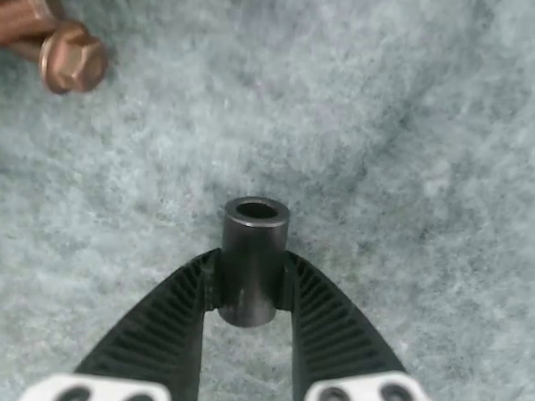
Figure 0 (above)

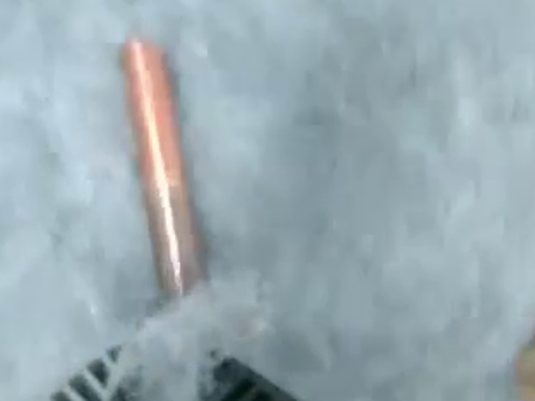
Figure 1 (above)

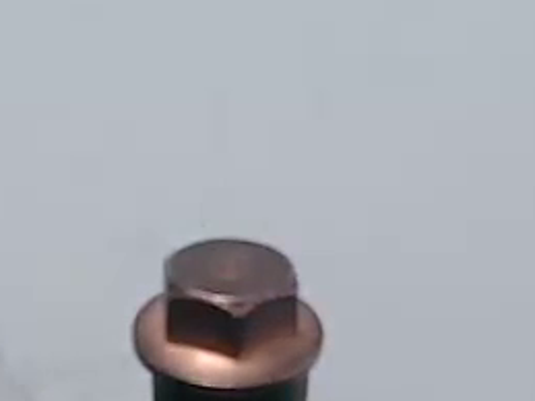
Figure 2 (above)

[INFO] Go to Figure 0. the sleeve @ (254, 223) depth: 4.1 inches
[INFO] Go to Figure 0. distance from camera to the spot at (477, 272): 5.2 inches
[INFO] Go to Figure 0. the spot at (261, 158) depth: 4.9 inches
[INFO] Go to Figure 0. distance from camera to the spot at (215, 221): 5.0 inches
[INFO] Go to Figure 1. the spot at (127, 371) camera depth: 4.5 inches
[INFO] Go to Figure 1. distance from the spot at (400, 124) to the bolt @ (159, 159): 2.3 inches
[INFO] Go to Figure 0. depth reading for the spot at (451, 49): 4.7 inches
